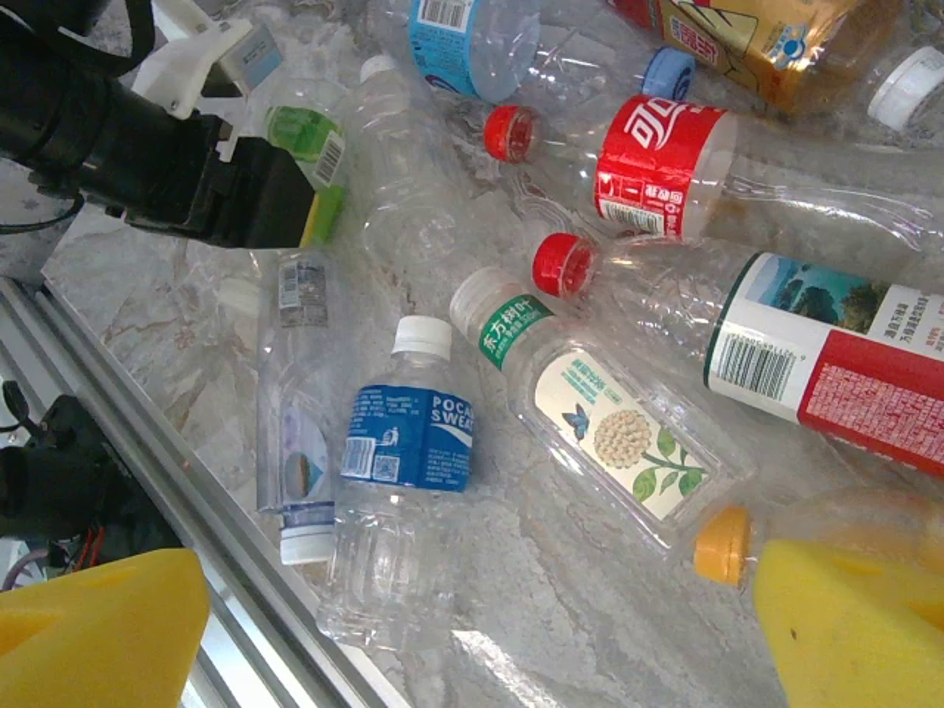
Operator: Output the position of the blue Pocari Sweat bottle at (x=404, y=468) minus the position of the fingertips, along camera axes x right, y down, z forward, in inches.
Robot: (-1.3, 0.7, 6.9)
